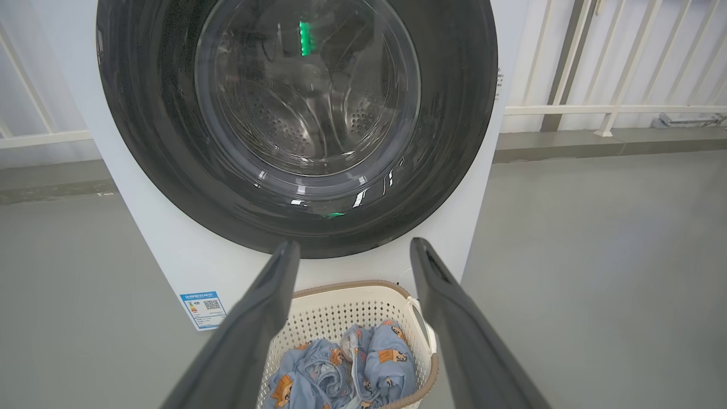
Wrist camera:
Could you estimate how far the clothes seen at (x=364, y=369) is from the camera? Reply in plain English.
Answer: I'd estimate 45.4 cm.
how far away is point (x=70, y=368) from the camera in this shot
Reply in plain English.
Answer: Depth: 51.4 cm.
Looking at this photo, what's the depth of point (x=71, y=385)? Reply in plain English.
Answer: Approximately 48.5 cm.
How far is point (x=260, y=186) from me, looking through this camera? Reply in plain English.
Answer: Around 42.6 cm.
Please report the distance between the lens and point (x=564, y=116). Reply in plain English.
Answer: Roughly 145.2 cm from the viewpoint.
If I'm looking through this camera, how far away is point (x=201, y=257)? Reply in plain English.
Answer: Depth: 47.0 cm.
